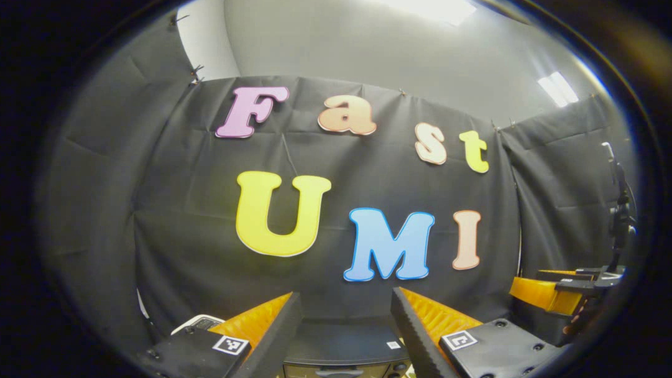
Report the depth value at the spot at (266, 85). -> Roughly 86.7 cm.
Report the depth value at the spot at (421, 102). -> Roughly 97.7 cm.
Report the depth value at the spot at (331, 131). -> Roughly 84.7 cm.
Report the depth value at the spot at (433, 188). -> Roughly 82.9 cm.
